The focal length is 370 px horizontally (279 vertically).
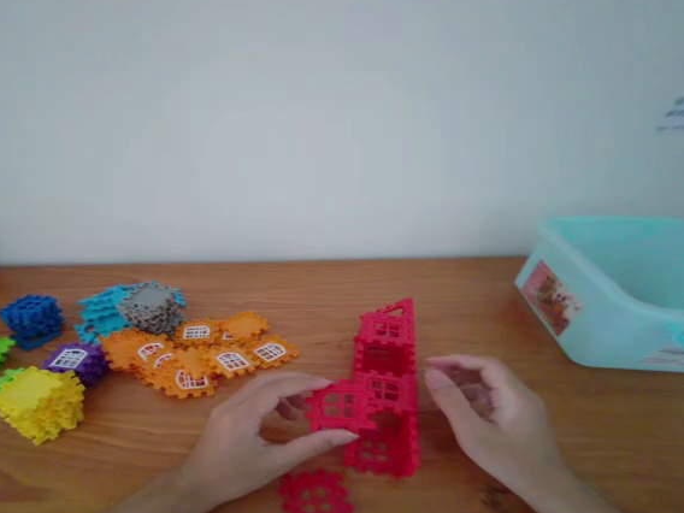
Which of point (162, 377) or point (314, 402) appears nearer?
point (314, 402)

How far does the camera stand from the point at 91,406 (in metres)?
0.31

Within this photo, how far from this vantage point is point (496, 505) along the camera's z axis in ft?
0.92

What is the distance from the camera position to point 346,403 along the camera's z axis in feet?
0.90

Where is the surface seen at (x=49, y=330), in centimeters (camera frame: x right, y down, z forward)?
(-36.8, 11.8, 39.7)

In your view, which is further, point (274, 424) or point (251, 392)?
point (274, 424)

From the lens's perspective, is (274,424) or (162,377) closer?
(274,424)

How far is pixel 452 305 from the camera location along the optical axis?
0.54 metres

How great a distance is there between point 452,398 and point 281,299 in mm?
285

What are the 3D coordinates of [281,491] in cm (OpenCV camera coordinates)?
(-4.4, 24.7, 25.8)

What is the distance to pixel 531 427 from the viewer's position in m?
0.28

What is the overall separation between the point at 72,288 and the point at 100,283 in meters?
0.04

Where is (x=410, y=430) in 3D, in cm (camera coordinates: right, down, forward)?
(5.6, 18.2, 28.9)

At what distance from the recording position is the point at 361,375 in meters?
0.34

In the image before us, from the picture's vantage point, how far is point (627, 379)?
0.43 m

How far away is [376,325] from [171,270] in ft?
1.18

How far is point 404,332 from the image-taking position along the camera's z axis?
15.76 inches

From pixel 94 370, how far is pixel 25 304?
0.536 feet

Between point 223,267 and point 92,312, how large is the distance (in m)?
0.22

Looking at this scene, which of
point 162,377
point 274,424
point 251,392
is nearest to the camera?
point 251,392

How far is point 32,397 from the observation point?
25.4 cm

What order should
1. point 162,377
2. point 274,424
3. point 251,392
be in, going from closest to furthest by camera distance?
1. point 251,392
2. point 274,424
3. point 162,377

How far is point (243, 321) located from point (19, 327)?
27.9 cm
